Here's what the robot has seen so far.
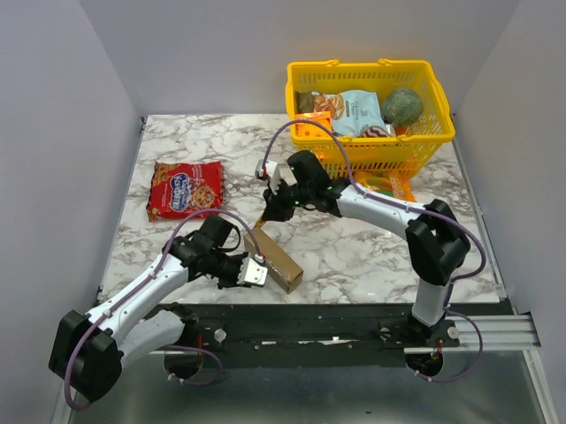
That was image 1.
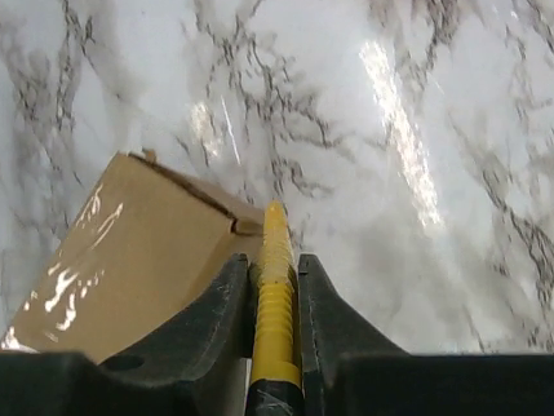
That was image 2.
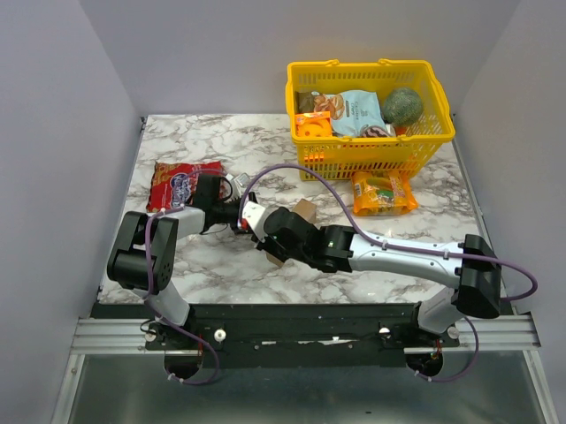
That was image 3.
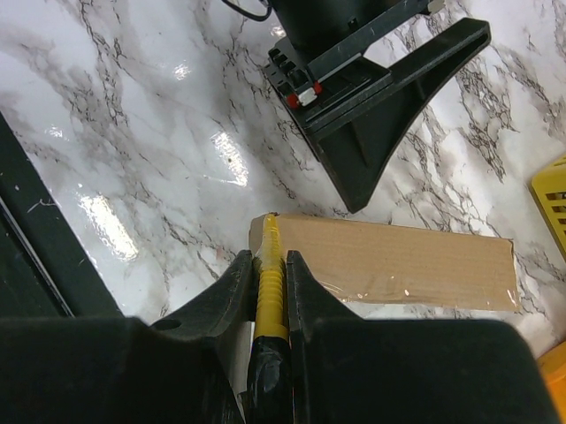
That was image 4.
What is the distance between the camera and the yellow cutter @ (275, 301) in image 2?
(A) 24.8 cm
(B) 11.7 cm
B
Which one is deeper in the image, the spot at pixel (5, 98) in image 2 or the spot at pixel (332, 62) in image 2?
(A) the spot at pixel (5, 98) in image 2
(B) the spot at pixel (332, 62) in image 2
A
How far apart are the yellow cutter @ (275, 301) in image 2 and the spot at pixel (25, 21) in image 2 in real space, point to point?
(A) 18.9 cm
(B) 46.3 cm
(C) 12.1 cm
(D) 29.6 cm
D
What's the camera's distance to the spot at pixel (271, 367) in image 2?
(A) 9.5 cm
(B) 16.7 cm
A
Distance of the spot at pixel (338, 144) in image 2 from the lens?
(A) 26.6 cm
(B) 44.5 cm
A
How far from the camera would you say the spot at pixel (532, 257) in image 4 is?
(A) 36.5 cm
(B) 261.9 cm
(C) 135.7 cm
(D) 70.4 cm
A
